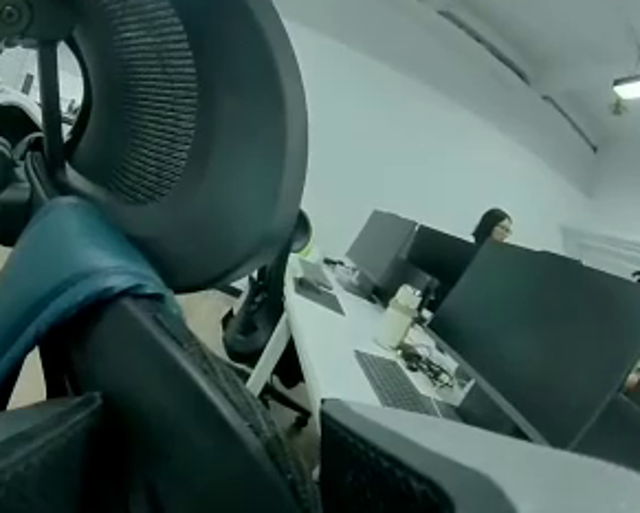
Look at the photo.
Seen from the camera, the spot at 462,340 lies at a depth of 2.7 ft.
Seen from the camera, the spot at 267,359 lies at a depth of 3.7 ft.
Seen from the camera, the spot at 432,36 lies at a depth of 9.1 ft.
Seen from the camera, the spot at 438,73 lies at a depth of 9.3 ft.
